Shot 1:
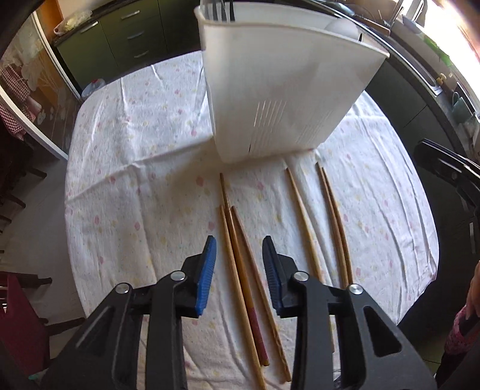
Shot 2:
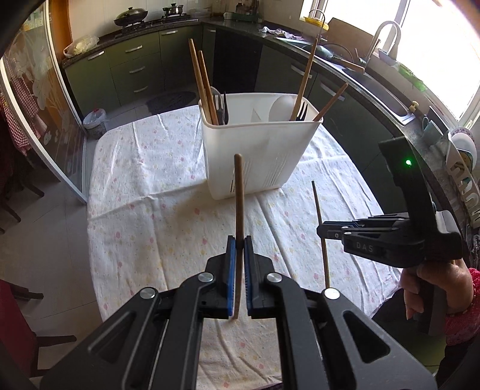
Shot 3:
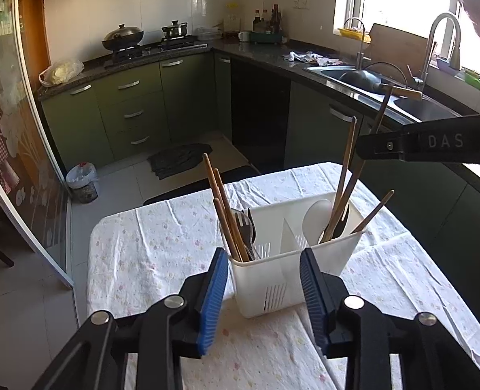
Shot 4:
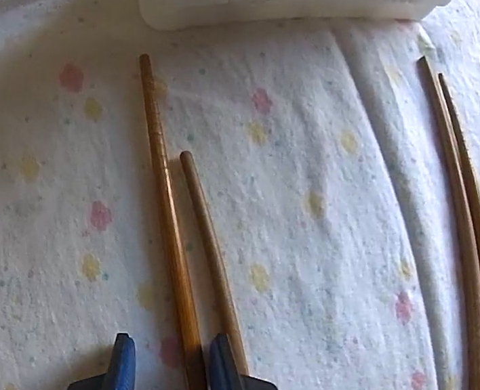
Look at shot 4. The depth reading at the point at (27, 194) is 0.12 metres.
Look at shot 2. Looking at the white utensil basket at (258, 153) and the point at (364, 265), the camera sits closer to the white utensil basket at (258, 153).
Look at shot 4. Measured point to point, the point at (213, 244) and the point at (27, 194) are 0.06 metres apart.
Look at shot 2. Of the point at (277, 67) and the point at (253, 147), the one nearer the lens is the point at (253, 147).
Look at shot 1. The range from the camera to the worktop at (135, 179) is 0.20 metres.
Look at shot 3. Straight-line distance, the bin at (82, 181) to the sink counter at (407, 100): 1.90 metres.
